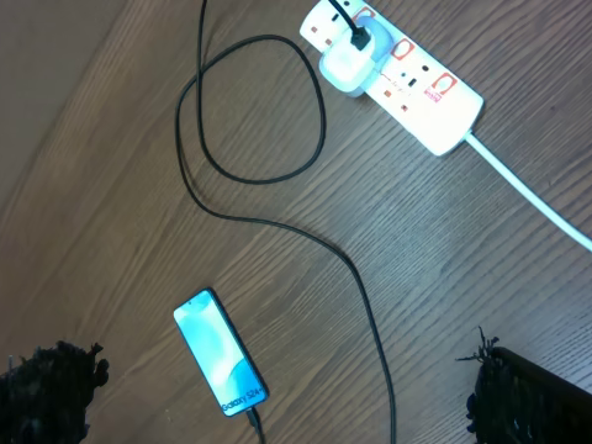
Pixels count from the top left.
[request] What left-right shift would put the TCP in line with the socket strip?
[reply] 13.1 cm to the right
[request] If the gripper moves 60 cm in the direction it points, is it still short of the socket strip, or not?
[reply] no
